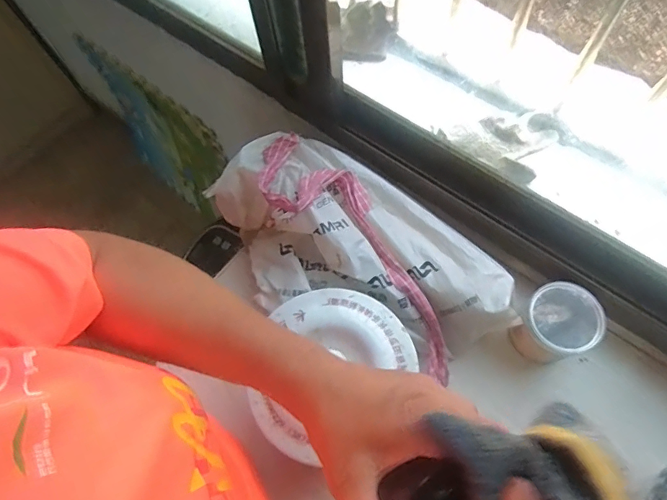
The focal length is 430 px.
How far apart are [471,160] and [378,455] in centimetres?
43.3

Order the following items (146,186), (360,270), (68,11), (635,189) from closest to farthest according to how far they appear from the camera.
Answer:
(360,270), (635,189), (68,11), (146,186)

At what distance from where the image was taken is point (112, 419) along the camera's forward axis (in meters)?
0.24

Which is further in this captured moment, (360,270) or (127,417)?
(360,270)

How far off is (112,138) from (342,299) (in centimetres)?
157.3

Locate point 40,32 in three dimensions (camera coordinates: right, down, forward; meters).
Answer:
(-0.829, -0.617, 1.216)

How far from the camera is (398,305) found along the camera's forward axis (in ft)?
1.77

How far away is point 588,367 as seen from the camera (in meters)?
0.55

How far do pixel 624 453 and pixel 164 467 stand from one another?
1.677 ft

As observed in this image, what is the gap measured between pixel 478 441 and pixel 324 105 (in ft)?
1.78

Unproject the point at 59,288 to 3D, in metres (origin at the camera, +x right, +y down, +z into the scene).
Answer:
(-0.169, 0.024, 0.266)

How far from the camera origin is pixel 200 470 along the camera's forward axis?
0.28 m

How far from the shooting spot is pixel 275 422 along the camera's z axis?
42.0 centimetres

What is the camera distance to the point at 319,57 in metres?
0.58

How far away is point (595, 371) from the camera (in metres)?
0.55

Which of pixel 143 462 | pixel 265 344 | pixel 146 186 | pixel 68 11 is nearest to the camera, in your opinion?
pixel 143 462

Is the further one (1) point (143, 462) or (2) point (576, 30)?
(2) point (576, 30)

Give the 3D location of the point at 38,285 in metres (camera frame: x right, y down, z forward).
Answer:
(-0.175, 0.021, 0.256)

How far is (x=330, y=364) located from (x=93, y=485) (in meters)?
0.14

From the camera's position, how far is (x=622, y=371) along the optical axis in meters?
0.55

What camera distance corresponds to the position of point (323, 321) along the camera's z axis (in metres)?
0.46

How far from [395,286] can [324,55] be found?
1.030 ft

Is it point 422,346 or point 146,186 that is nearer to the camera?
point 422,346
